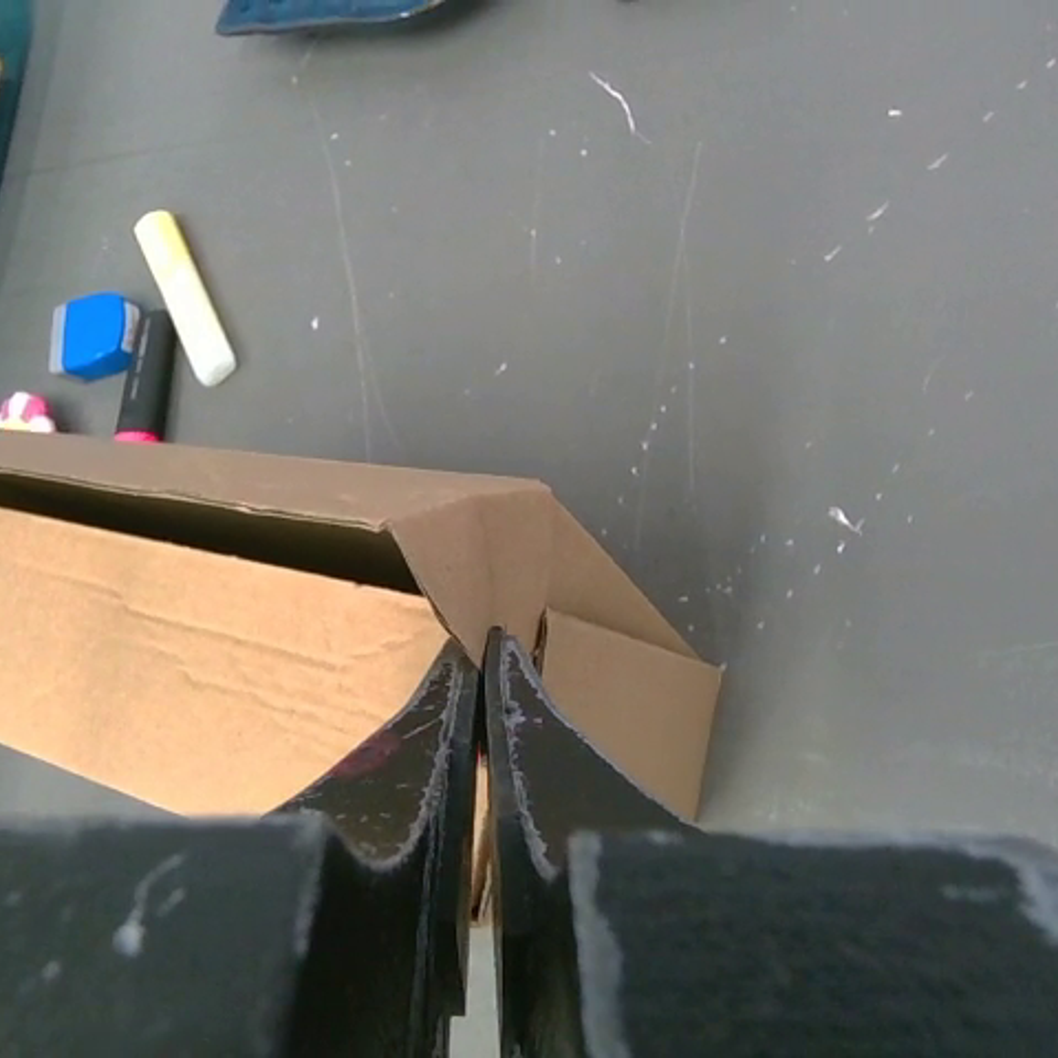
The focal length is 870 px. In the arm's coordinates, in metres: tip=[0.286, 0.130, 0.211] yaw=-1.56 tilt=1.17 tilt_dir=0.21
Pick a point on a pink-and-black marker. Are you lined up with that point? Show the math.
Pink-and-black marker: at (142, 419)
Where the gripper would land if it went straight down: (615, 688)
Offset right in the picture ≈ -0.290 m
Offset up in the picture ≈ 0.159 m
Picture right, in the arm's axes = (cos(yaw), sin(yaw)) = (cos(-1.56), sin(-1.56)) = (0.011, -1.000)
Picture up, in the arm's axes = (-sin(yaw), cos(yaw)) = (1.000, 0.011)
Move = offset right × picture right + offset up × picture up = -0.290 × (0.011, -1.000) + 0.159 × (1.000, 0.011) = (0.156, 0.292) m
New position = tip + move = (0.286, 0.130) + (0.156, 0.292) = (0.442, 0.422) m
Length of the move = √(0.156² + 0.292²) = 0.331 m
Lined up (within 0.02 m)? 0.331 ≥ 0.02, so no
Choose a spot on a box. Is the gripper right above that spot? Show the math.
Box: at (177, 622)
Where the gripper would land if it went straight down: (615, 688)
Offset right in the picture ≈ -0.088 m
Offset up in the picture ≈ 0.013 m
Picture right, in the arm's axes = (cos(yaw), sin(yaw)) = (cos(-1.56), sin(-1.56)) = (0.011, -1.000)
Picture up, in the arm's axes = (-sin(yaw), cos(yaw)) = (1.000, 0.011)
Move = offset right × picture right + offset up × picture up = -0.088 × (0.011, -1.000) + 0.013 × (1.000, 0.011) = (0.012, 0.088) m
New position = tip + move = (0.286, 0.130) + (0.012, 0.088) = (0.298, 0.218) m
Length of the move = √(0.012² + 0.088²) = 0.089 m
Lined up (within 0.02 m)? 0.089 ≥ 0.02, so no
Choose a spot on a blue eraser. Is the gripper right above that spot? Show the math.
Blue eraser: at (98, 325)
Where the gripper would land if it went straight down: (615, 688)
Offset right in the picture ≈ -0.324 m
Offset up in the picture ≈ 0.219 m
Picture right, in the arm's axes = (cos(yaw), sin(yaw)) = (cos(-1.56), sin(-1.56)) = (0.011, -1.000)
Picture up, in the arm's axes = (-sin(yaw), cos(yaw)) = (1.000, 0.011)
Move = offset right × picture right + offset up × picture up = -0.324 × (0.011, -1.000) + 0.219 × (1.000, 0.011) = (0.215, 0.326) m
New position = tip + move = (0.286, 0.130) + (0.215, 0.326) = (0.501, 0.456) m
Length of the move = √(0.215² + 0.326²) = 0.391 m
Lined up (within 0.02 m)? 0.391 ≥ 0.02, so no
